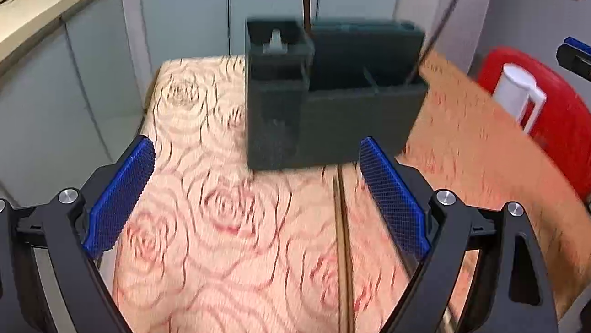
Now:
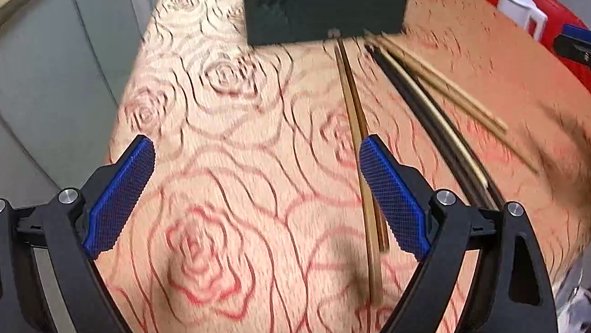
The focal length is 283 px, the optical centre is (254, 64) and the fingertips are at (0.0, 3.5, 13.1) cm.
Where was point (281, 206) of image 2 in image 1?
out of view
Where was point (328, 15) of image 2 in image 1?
[331, 148]
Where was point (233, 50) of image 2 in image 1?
[233, 173]
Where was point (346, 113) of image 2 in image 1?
[336, 256]
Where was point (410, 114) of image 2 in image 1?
[394, 257]
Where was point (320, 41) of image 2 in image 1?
[320, 168]
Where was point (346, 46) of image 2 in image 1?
[345, 174]
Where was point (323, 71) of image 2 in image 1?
[319, 208]
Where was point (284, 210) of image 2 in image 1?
out of view
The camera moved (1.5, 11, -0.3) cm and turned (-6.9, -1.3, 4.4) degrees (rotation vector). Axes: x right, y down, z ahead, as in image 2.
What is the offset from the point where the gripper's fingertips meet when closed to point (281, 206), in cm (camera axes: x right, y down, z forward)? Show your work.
Match in image 1: out of view, so can't triangulate
Depth by eye ~ 17.5 cm
Right of the camera ~ 1.8 cm
Down from the camera ~ 9.7 cm
From the fingertips = (right, down, depth) - fingertips = (1.8, 9.7, 17.5) - (0.0, 3.5, 13.1) = (1.8, 6.2, 4.4) cm
If I closed now, would that point be between the fingertips? no
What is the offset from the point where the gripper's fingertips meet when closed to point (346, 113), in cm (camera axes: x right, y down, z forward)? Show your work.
Match in image 1: (336, 256)
Lens distortion: too large to triangulate
Depth by eye ~ 24.2 cm
Right of the camera ~ 8.2 cm
Down from the camera ~ 4.4 cm
From the fingertips = (right, down, depth) - fingertips = (8.2, 4.4, 24.2) - (0.0, 3.5, 13.1) = (8.2, 0.9, 11.1) cm
If I closed now, would that point be between the fingertips? no
